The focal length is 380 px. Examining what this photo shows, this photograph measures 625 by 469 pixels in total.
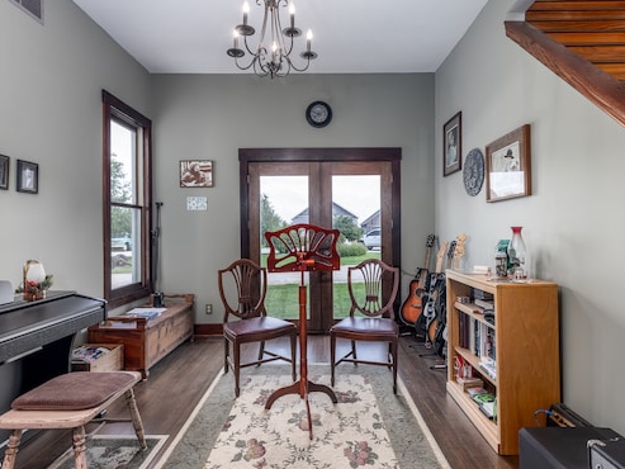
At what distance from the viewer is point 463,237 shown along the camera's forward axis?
349 centimetres

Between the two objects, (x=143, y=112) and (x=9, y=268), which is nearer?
(x=9, y=268)

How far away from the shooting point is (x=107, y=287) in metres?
3.53

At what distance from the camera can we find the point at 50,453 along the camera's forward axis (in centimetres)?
211

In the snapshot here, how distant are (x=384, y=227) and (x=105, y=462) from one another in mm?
3516

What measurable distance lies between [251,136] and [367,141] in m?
1.40

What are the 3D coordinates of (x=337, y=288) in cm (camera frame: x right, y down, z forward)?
(31, 66, 460)

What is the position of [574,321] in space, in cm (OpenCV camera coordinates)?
(139, 46, 200)

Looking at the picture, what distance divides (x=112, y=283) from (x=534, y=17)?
4.07 meters

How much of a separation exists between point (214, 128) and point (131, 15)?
145 cm

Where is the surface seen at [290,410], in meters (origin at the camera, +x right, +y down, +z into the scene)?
(-0.15, 1.19, 2.57)

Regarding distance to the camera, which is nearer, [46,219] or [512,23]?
[512,23]

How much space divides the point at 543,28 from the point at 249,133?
3120 mm

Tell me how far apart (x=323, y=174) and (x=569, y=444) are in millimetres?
3569

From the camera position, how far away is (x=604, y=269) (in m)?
1.81

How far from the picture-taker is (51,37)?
2853 millimetres

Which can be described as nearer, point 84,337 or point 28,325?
point 28,325

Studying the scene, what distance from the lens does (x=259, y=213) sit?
180 inches

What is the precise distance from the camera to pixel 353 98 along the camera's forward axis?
180 inches

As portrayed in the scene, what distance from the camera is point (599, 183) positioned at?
1.84 m

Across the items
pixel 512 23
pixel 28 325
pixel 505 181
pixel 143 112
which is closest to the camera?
pixel 28 325

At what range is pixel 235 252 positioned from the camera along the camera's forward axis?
454 centimetres

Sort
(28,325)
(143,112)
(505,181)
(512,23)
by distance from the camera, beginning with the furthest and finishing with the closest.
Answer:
(143,112)
(505,181)
(512,23)
(28,325)
